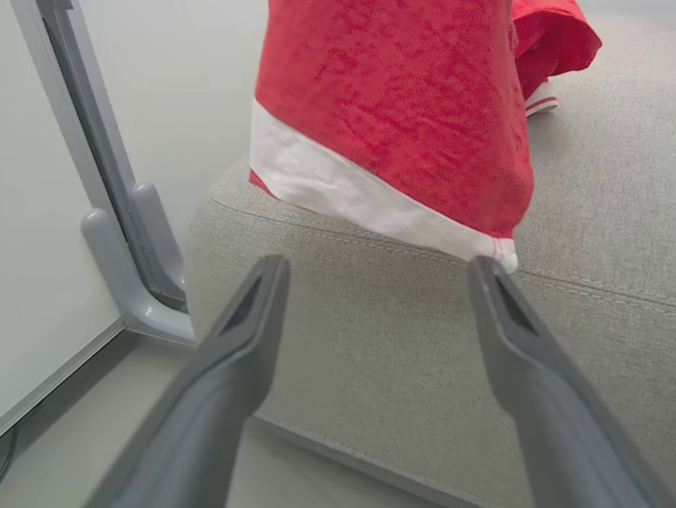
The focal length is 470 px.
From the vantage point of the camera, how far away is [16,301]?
57.4 cm

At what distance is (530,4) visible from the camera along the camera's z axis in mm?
311

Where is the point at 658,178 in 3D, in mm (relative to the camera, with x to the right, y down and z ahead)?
(226, -53, 304)

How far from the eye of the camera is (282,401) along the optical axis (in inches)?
17.63

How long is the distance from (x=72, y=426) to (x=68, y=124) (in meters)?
0.392

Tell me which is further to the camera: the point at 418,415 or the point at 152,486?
the point at 418,415

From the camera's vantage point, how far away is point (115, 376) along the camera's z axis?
727 millimetres

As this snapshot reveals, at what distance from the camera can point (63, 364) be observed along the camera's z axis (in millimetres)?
644

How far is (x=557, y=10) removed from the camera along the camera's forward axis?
0.301 metres

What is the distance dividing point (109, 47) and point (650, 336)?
0.654 m

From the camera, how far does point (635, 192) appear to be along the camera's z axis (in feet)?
0.973

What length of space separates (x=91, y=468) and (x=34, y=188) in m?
0.341

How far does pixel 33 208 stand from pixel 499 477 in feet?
1.848

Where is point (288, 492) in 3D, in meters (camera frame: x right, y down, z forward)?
(-0.055, 0.270, 0.547)

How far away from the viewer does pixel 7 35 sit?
1.650 feet

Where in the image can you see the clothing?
[394,78]

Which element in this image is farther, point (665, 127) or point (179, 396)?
point (665, 127)

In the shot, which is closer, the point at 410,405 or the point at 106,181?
the point at 410,405
